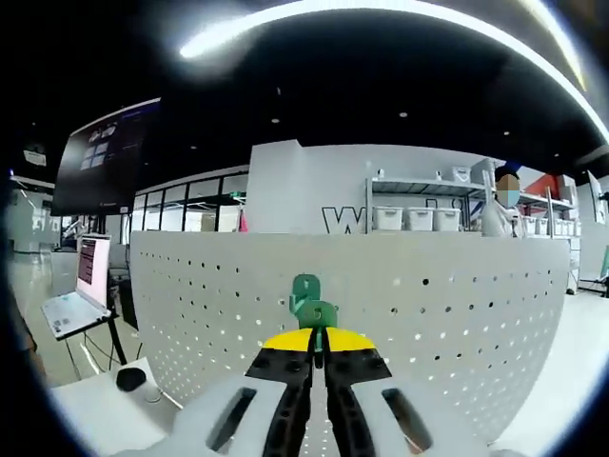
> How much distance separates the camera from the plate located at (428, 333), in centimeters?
About 14.4 centimeters
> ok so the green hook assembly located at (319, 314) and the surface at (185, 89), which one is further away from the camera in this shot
The surface at (185, 89)
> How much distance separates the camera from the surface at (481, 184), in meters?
About 1.814 meters
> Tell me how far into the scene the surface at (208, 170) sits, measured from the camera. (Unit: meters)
About 3.714 meters
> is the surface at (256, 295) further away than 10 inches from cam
No
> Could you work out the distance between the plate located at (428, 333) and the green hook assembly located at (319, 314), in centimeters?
About 11.0 centimeters
